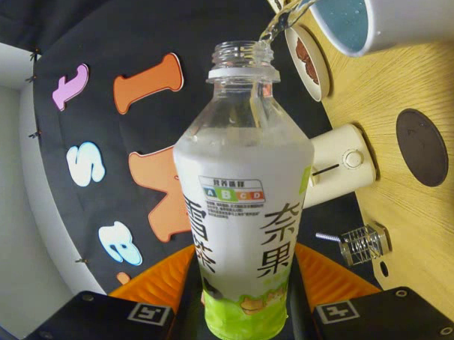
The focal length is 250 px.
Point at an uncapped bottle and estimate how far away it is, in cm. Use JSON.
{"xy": [243, 193], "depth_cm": 8.2}
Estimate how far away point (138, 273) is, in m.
0.828
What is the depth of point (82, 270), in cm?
104.0
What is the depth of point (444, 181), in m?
0.190
